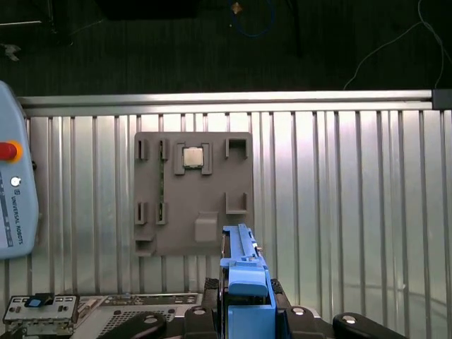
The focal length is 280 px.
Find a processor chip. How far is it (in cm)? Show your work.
Position in the image: (193, 157)
Endpoints: (183, 157), (203, 157)
Apparent span = 203 − 183 = 20 px
True span ≈ 3.4 cm
Distance = focal length × true span ÷ apparent span = 280 × 3.4 ÷ 20 = 47.6 cm
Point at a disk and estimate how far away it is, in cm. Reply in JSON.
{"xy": [241, 272], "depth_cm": 12.6}
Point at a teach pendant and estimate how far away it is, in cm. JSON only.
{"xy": [10, 205], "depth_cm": 45.3}
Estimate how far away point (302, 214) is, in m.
0.50
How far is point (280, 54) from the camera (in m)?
1.32
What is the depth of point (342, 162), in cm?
50.7
